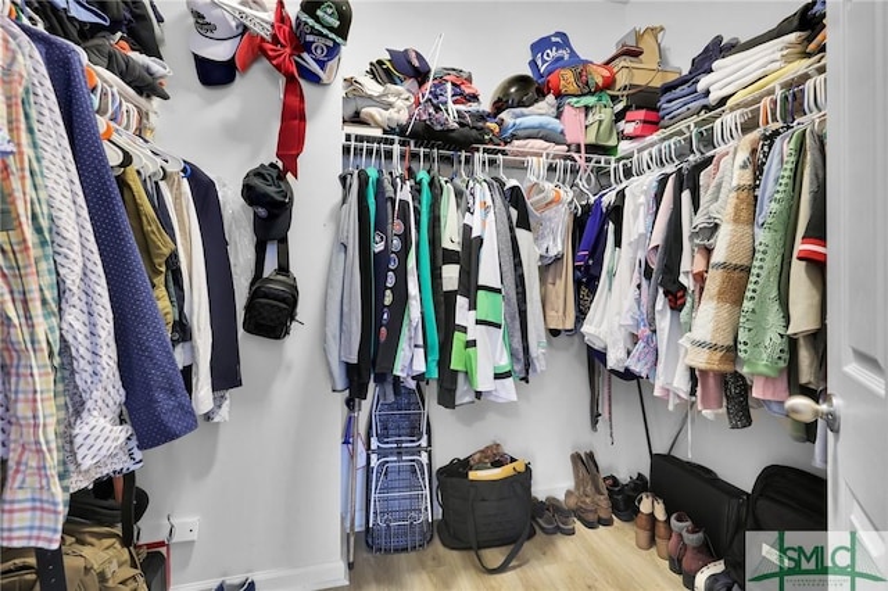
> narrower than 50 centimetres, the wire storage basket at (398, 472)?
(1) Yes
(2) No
1
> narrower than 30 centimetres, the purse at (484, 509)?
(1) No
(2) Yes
1
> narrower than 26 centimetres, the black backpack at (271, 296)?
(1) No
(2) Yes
2
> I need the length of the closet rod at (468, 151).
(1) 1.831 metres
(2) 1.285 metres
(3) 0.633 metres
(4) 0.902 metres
2
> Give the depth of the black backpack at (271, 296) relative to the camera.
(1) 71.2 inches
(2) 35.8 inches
1
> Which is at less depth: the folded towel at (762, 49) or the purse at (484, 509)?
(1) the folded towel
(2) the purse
1
